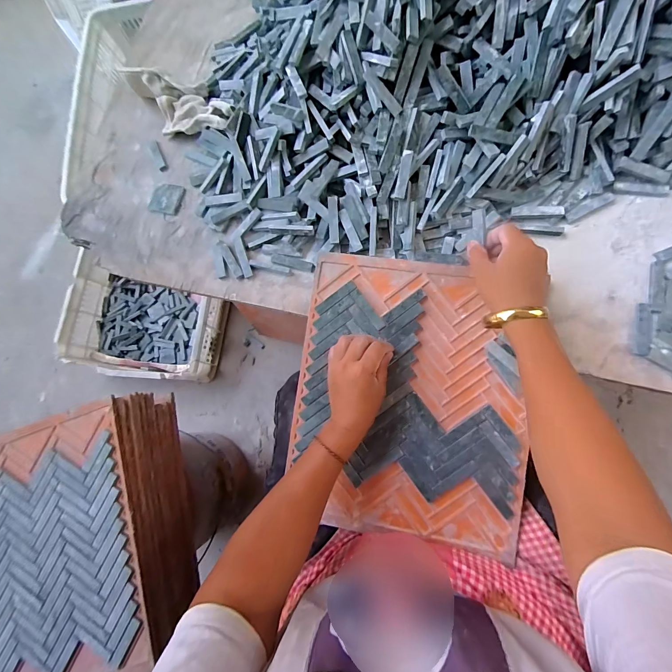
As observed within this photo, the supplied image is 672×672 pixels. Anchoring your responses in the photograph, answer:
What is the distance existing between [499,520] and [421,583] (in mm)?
184

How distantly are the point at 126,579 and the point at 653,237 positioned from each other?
31.11 inches

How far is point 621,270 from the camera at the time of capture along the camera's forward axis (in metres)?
0.415

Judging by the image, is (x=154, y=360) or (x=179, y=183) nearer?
(x=179, y=183)

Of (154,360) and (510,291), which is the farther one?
(154,360)

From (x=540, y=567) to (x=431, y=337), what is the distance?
291mm

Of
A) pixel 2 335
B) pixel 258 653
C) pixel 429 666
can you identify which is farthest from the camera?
pixel 2 335

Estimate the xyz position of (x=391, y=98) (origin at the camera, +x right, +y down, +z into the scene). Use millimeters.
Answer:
(70, -301, 430)

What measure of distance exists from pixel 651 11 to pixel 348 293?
42.7 cm

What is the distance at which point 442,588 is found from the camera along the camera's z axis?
25.5 cm

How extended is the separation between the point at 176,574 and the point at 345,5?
776mm

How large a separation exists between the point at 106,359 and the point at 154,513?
1.612 ft

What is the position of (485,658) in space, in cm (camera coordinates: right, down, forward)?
(10.0, 21.5, 22.3)

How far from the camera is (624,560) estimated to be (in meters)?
0.240

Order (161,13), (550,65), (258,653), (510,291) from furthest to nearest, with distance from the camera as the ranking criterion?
(161,13) → (550,65) → (510,291) → (258,653)

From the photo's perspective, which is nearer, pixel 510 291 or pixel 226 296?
pixel 510 291

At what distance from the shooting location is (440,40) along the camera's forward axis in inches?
16.32

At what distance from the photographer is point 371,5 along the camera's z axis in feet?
1.336

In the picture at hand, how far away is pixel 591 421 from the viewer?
0.954ft

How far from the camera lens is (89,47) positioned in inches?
31.25

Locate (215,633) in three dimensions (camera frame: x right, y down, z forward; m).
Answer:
(-0.094, 0.231, 0.262)

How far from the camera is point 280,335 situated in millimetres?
925

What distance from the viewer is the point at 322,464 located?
1.207 ft
